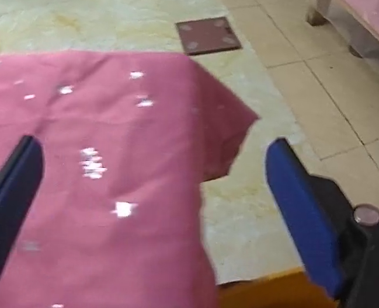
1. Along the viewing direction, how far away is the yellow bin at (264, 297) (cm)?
33.1 cm.
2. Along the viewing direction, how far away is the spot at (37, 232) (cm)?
20.6 cm.
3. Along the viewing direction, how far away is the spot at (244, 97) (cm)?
135.4 cm.
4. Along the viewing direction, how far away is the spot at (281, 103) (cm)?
132.9 cm.
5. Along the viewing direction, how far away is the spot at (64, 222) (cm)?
21.2 cm.
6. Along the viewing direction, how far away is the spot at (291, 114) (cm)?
129.2 cm.
